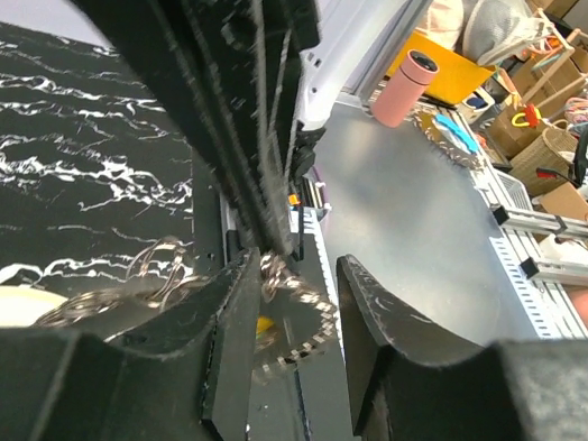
- Depth reading at the spot at x=7, y=251?
- About 16.5 inches.
- the spot at x=83, y=273 further than 9.6 inches from cam
(Y/N)
- Y.
- Give me the range from the camera to the spot at x=542, y=310.
- About 26.8 inches.
- If I drew a straight line from the spot at x=359, y=121 to the spot at x=83, y=273, how long would it be?
- About 21.6 inches.
